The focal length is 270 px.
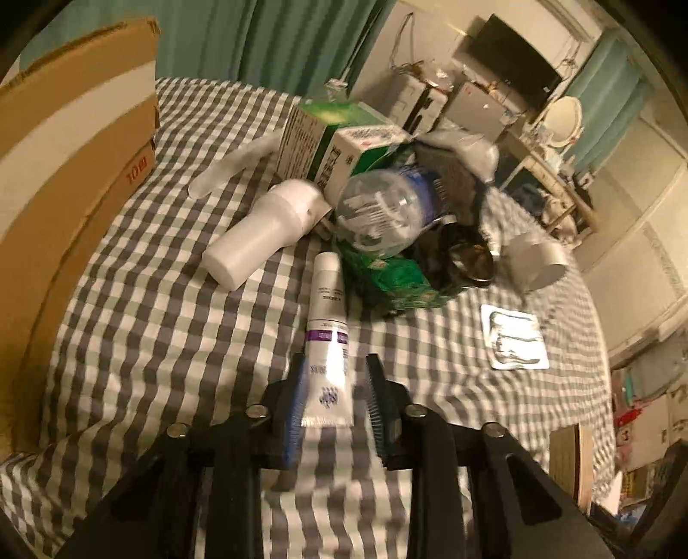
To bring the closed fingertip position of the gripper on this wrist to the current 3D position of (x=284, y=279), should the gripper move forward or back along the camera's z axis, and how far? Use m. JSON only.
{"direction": "forward", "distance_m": 0.053}

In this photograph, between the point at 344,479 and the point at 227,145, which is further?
the point at 227,145

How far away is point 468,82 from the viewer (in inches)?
38.25

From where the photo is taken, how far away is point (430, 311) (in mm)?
216

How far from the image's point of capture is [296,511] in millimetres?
109

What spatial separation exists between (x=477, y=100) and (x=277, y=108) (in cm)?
143.9

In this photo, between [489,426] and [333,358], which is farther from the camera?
[333,358]

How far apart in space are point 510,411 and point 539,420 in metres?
0.06

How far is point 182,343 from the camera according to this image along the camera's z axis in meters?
0.14

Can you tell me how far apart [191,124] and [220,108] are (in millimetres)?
52

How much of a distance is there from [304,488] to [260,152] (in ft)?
0.96

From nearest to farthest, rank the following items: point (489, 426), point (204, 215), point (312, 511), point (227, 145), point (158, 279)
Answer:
point (489, 426) < point (312, 511) < point (158, 279) < point (204, 215) < point (227, 145)

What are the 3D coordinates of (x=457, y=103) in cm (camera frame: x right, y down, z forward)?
(68.8, -105.6, 108.4)

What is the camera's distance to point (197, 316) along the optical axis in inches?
5.96

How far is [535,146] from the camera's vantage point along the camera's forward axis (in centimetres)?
123.1

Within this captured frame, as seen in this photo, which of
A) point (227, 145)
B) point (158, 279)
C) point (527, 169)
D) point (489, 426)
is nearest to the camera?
point (489, 426)

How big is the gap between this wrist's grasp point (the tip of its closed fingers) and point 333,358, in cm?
0.7

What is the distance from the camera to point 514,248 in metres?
0.26

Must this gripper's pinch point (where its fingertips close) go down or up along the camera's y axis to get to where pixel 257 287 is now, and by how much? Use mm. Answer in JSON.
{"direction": "up", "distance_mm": 37}

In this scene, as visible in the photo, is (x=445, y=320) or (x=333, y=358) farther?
(x=445, y=320)

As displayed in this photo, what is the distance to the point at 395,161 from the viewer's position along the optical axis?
6.69 inches

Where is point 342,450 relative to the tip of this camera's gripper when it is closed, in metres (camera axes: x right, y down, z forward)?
(0.005, 0.060, 0.007)

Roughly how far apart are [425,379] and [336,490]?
0.10m

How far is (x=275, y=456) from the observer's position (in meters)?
0.06

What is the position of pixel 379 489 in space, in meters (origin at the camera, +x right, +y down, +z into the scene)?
(0.028, 0.123, 0.129)

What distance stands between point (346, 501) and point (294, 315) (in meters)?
0.12

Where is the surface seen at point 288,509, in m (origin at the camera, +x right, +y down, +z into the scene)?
(-0.025, 0.121, 0.108)
